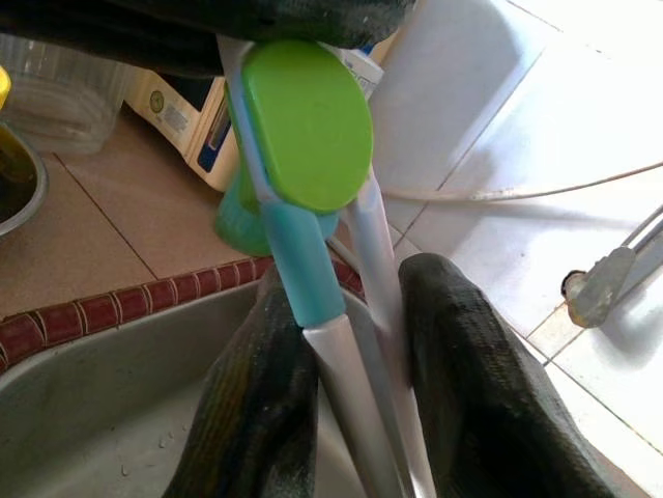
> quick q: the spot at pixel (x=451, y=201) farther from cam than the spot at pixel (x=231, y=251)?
Yes.
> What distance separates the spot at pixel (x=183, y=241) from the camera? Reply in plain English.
Measured from the camera, the spot at pixel (x=183, y=241) is 30.9cm away.
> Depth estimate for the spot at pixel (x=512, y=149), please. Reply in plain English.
The z-distance from the camera to the spot at pixel (x=512, y=149) is 40.3cm.
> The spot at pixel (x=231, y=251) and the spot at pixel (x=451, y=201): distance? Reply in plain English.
In the real scene, the spot at pixel (x=231, y=251) and the spot at pixel (x=451, y=201) are separated by 23.2cm, point to point.
